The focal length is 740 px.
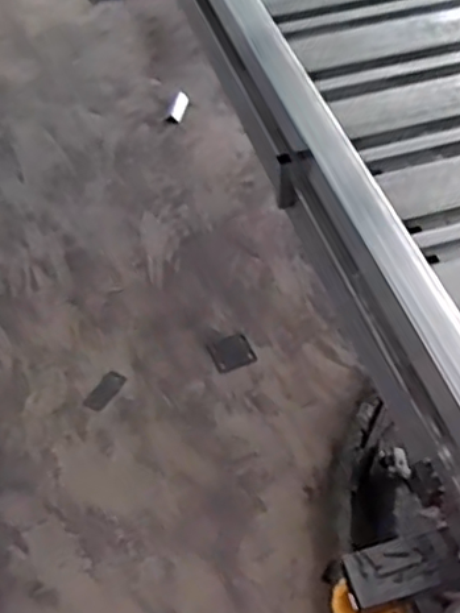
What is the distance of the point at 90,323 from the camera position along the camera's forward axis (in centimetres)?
200.5

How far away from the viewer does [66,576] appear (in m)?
1.488

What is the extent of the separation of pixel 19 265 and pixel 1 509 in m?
0.785

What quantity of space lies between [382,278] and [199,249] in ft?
4.608

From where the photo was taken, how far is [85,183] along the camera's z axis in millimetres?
2400

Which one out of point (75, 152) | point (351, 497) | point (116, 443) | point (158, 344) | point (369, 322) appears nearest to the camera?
point (369, 322)

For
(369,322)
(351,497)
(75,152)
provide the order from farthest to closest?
(75,152) → (351,497) → (369,322)

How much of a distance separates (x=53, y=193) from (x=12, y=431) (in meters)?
0.894

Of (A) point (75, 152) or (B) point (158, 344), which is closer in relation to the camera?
(B) point (158, 344)

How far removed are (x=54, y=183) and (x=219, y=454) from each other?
1.159 metres

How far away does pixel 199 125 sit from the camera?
252.0 cm

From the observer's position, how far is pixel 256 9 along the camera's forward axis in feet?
3.905

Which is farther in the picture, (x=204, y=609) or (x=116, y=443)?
(x=116, y=443)

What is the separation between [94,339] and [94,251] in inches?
13.72

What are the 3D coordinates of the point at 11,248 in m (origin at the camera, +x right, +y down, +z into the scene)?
(-0.635, -0.164, 2.216)

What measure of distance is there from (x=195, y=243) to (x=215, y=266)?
5.47 inches

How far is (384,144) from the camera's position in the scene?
112.7 centimetres

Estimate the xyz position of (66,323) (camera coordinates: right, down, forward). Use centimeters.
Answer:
(-43.5, 4.9, 200.7)

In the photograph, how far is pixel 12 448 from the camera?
68.11 inches

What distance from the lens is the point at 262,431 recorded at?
1.715 meters

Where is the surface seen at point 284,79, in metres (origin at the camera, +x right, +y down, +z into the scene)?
(0.076, -0.312, 1.072)

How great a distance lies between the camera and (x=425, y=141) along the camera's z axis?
1.097m

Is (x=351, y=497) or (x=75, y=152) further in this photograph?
(x=75, y=152)
